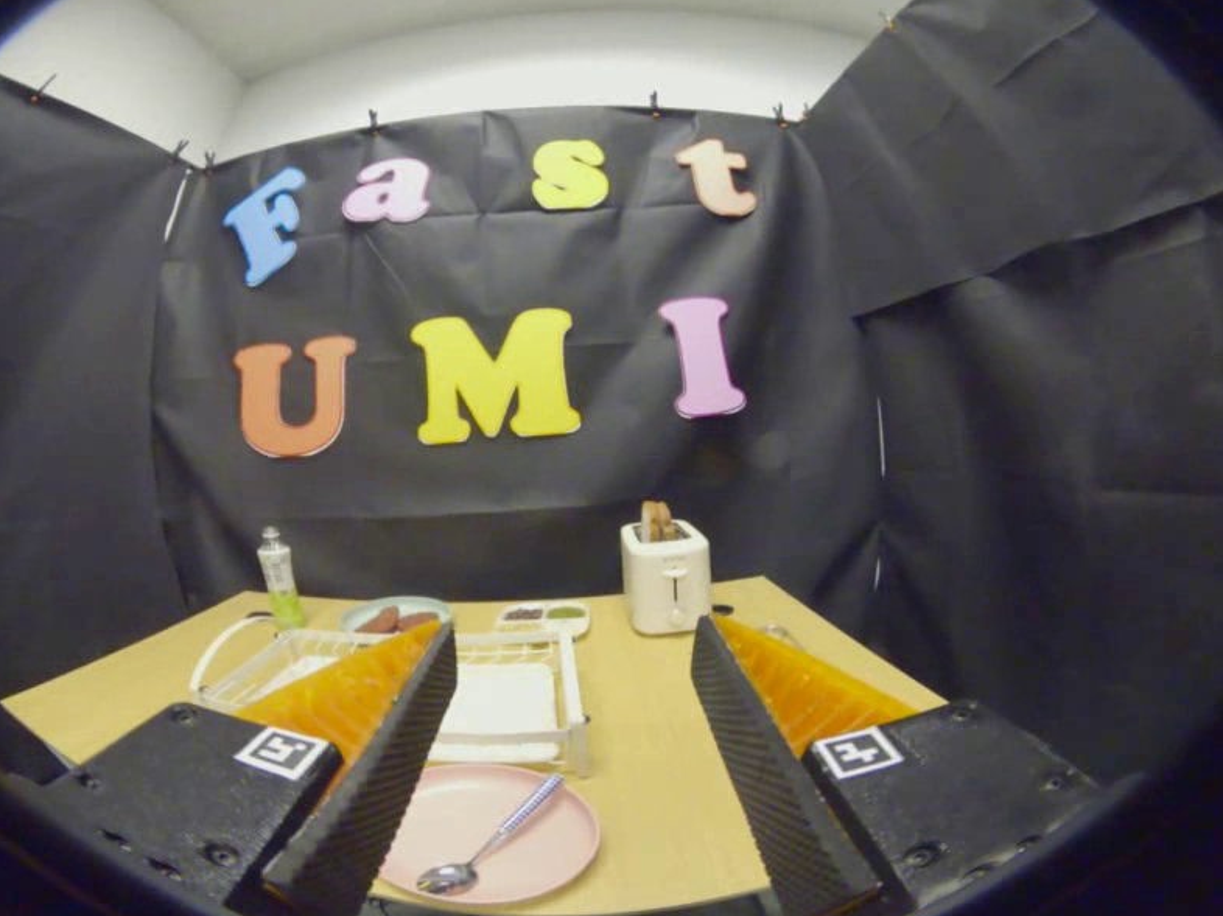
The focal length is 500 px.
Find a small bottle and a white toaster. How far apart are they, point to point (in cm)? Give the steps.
Small bottle: at (280, 576), depth ≈ 72.3 cm
White toaster: at (665, 573), depth ≈ 71.0 cm
Difference across the image ≈ 64.7 cm
Depth difference = 72.3 − 71.0 = 1.3 cm
Distance = √(difference across the image² + depth difference²) = √(64.7² + 1.3²) = 64.7 cm
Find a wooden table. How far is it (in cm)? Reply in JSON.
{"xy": [662, 778], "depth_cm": 33.6}
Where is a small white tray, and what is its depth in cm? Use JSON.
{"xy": [542, 618], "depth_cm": 78.9}
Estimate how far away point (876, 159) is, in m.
0.875
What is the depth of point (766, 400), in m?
1.108
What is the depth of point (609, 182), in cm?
110.9
